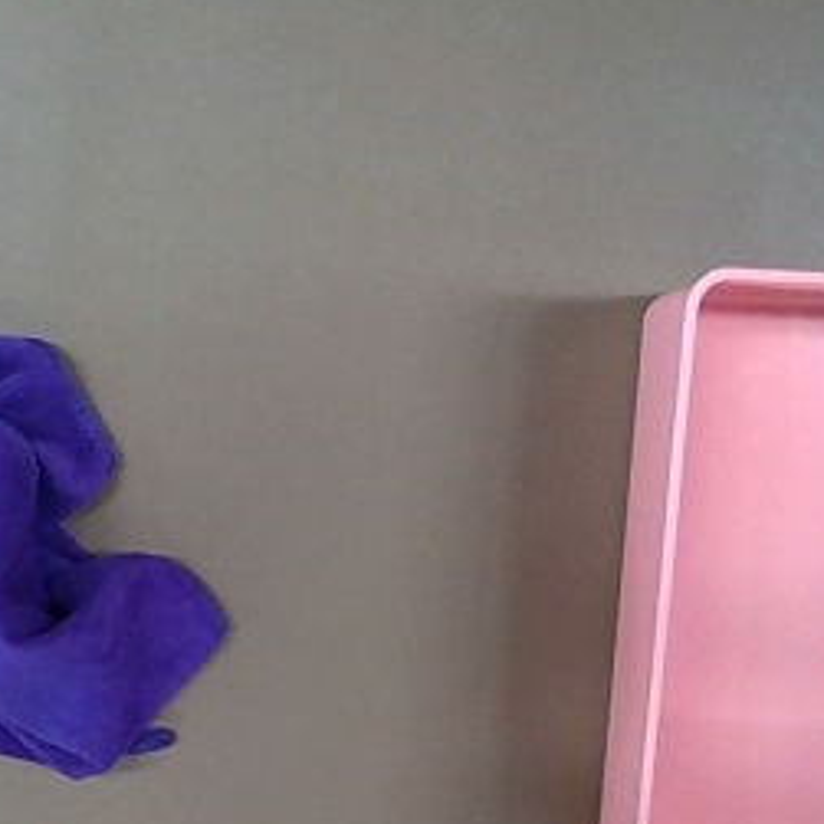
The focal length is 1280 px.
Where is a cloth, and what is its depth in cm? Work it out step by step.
Location: (57, 651)
Edges: (18, 339), (73, 775)
Span in pixels = √((73 - 18)² + (775 - 339)²) = 439 px
Real span ≈ 19.1 cm
Depth = focal length · real span / span in pixels = 1280 · 19.1 / 439 = 55.7 cm
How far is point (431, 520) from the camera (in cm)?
56.2
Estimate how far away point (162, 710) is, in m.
0.574
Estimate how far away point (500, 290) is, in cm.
54.0
